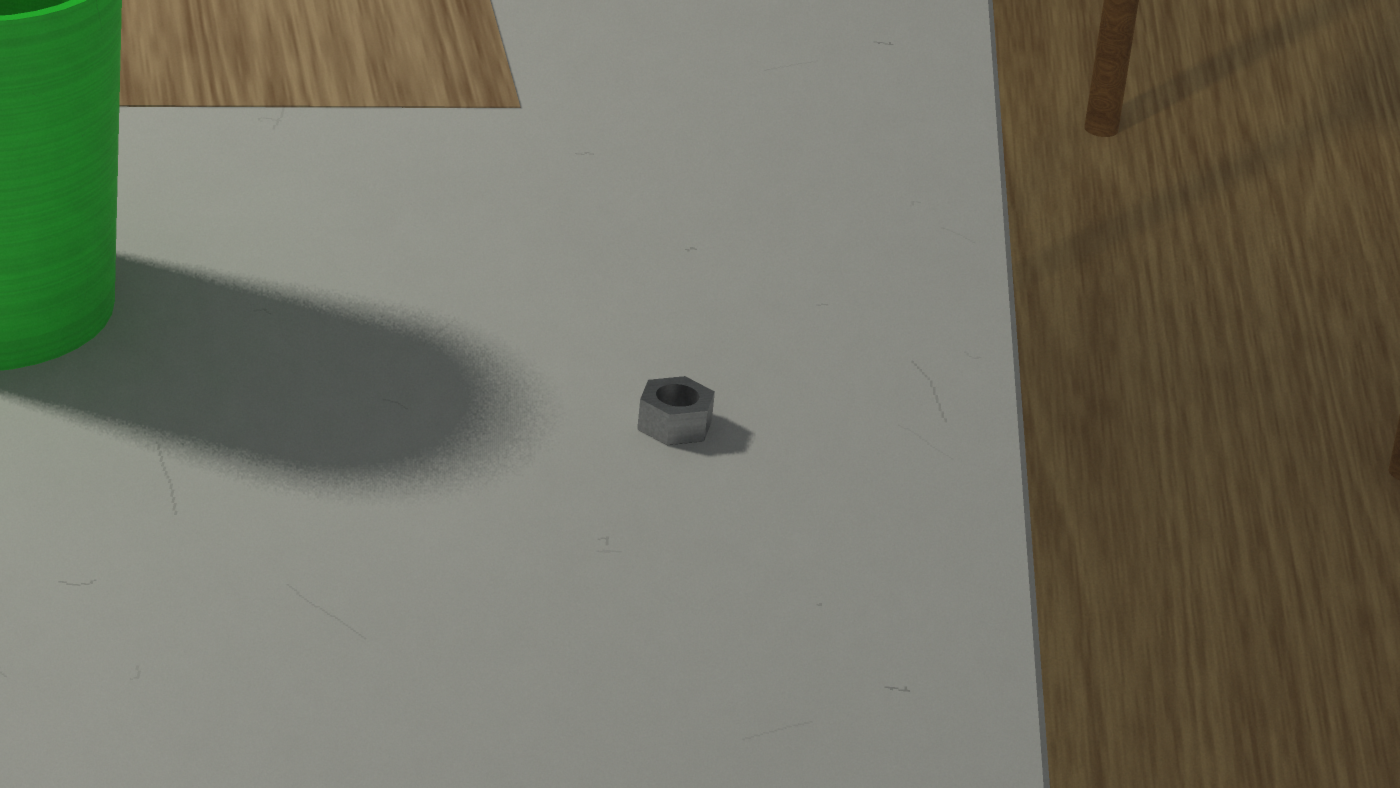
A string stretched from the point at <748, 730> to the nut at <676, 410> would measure 5.5 inches.
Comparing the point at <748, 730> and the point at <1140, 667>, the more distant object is the point at <1140, 667>.
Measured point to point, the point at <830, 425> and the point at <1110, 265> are 83.1 inches apart.
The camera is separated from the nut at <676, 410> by 47.0 inches.
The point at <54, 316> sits 47.2 inches from the camera.
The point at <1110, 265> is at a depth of 130.0 inches.
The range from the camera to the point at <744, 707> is 42.9 inches.
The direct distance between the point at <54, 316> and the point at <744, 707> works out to 9.6 inches.
